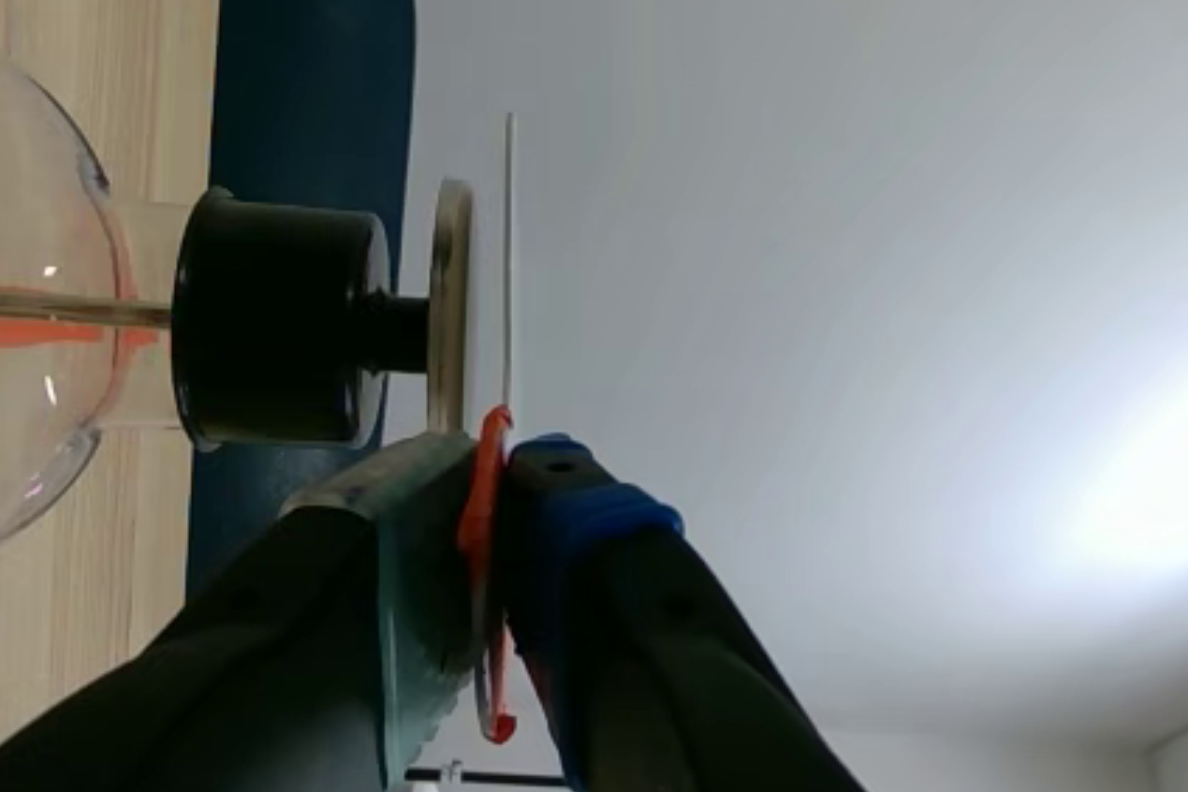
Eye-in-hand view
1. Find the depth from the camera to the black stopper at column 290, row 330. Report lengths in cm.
The z-distance from the camera to the black stopper at column 290, row 330 is 15.4 cm.
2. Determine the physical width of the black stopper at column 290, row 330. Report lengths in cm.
To grasp the black stopper at column 290, row 330, the gripper must open about 3.6 cm.
